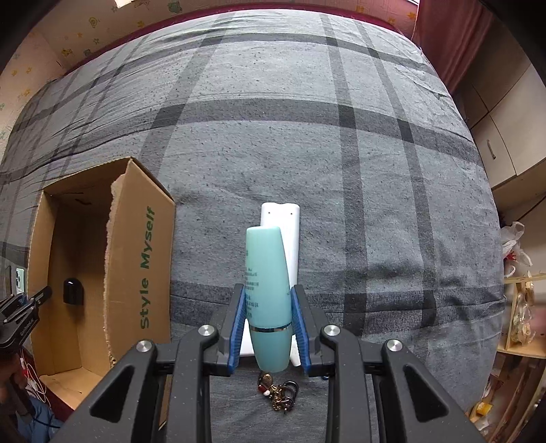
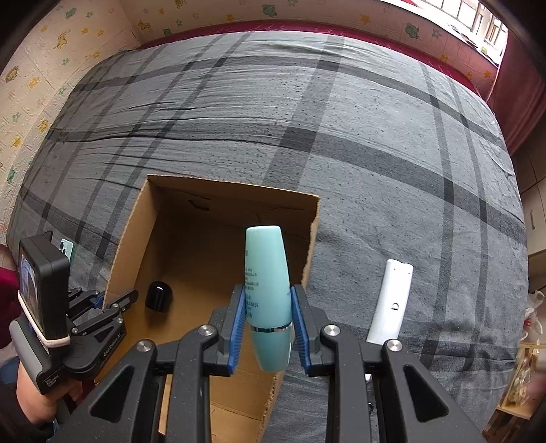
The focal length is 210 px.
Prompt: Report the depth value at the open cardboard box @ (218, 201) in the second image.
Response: Depth: 9.6 in.

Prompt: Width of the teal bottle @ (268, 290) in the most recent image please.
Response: Around 0.9 in across.

